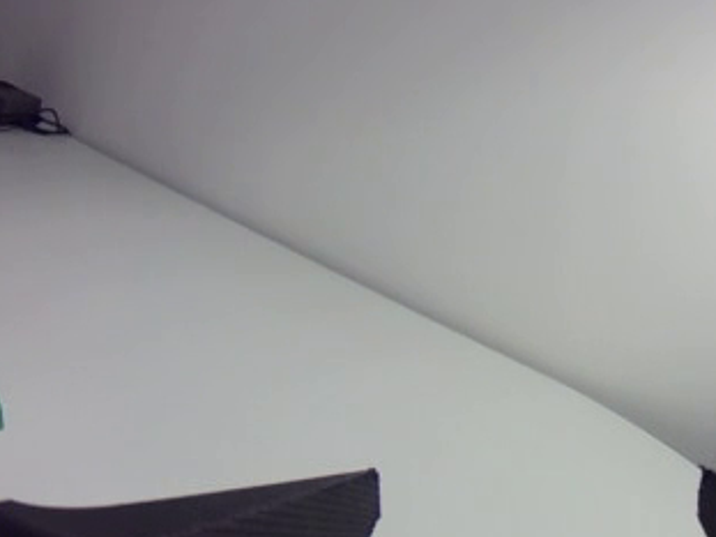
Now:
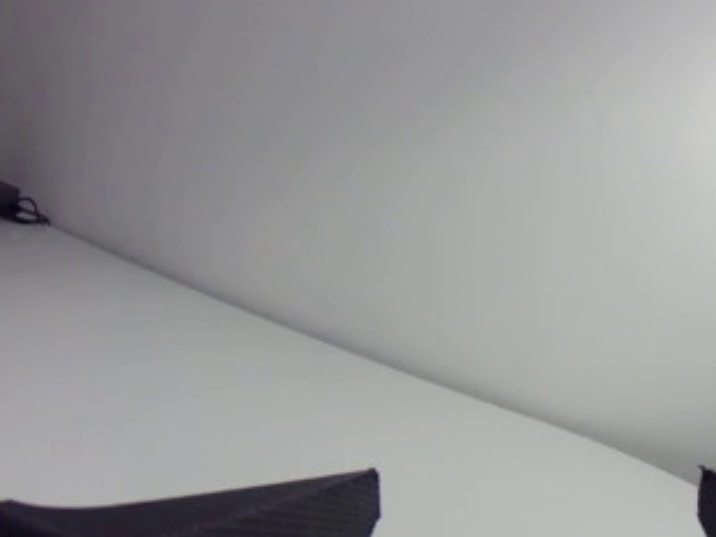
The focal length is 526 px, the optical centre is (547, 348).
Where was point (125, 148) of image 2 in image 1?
[155, 67]
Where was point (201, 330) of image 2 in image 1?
[220, 258]
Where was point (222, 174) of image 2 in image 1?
[253, 100]
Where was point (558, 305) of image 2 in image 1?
[577, 264]
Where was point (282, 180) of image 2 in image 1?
[313, 112]
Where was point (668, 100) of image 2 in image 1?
[711, 77]
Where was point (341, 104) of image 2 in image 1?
[382, 42]
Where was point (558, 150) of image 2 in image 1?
[595, 113]
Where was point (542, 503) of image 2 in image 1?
[542, 461]
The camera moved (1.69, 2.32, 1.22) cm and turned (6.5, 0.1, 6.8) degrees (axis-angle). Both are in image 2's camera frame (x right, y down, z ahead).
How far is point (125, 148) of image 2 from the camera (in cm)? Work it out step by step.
In image 1: (155, 67)
Lens distortion: too large to triangulate
Estimated depth: about 68.1 cm
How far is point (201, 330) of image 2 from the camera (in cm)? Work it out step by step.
In image 1: (220, 258)
Lens distortion: too large to triangulate
Estimated depth: about 59.4 cm
